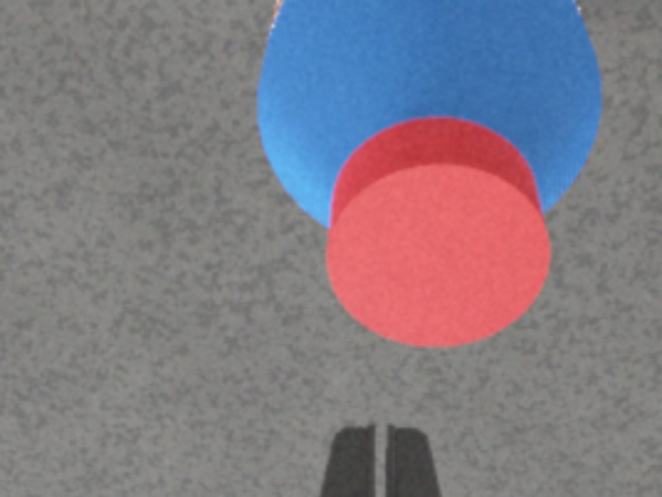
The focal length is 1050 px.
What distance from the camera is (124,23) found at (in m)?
0.278

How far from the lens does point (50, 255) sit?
32.1cm

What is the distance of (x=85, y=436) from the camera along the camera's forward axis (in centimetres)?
36.3

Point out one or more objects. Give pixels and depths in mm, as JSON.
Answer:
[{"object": "bottle", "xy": [428, 75], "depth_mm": 151}]

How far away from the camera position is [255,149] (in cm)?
29.7

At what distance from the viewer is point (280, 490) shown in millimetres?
374

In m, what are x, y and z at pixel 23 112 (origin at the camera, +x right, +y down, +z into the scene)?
(-0.086, -0.038, 0.294)

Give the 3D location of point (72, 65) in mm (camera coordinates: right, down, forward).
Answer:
(-70, -49, 285)

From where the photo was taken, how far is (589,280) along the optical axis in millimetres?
317

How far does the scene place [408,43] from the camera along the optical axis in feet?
0.507

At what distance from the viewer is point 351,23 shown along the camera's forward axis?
16.0 cm
